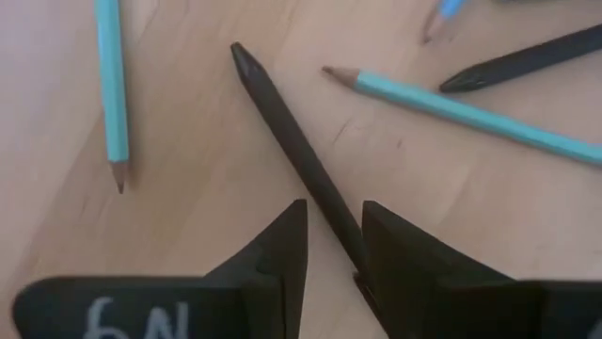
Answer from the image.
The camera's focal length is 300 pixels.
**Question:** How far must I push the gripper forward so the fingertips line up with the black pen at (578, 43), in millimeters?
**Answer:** 40 mm

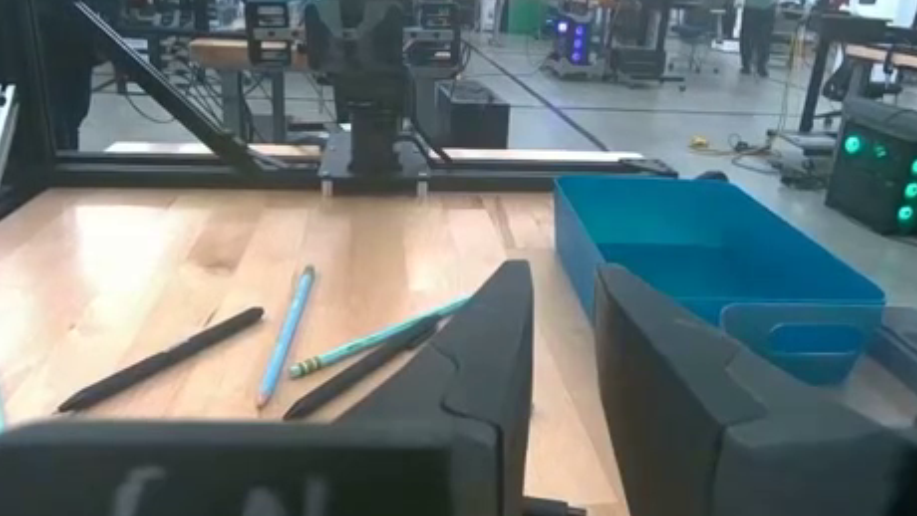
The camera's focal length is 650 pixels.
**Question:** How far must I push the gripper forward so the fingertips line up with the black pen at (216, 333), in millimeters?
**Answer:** 280 mm

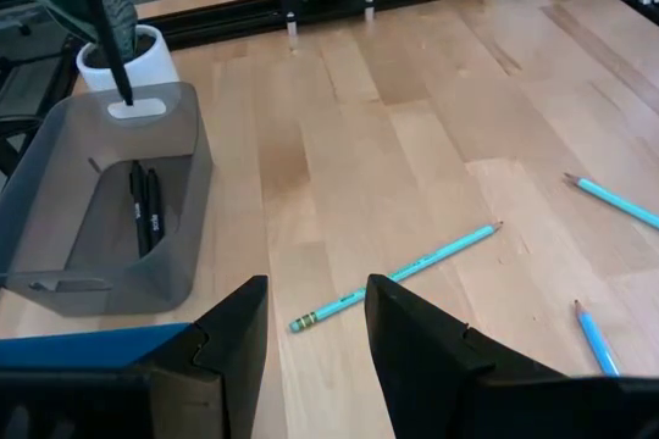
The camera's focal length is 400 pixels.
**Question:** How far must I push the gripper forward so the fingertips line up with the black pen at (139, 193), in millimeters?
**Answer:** 268 mm

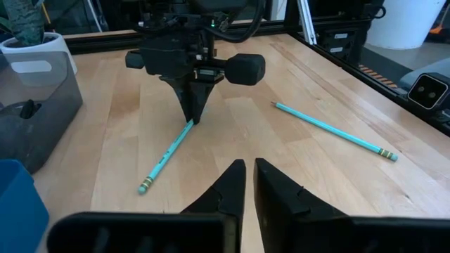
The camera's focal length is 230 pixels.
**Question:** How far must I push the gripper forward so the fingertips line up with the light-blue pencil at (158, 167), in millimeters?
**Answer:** 142 mm

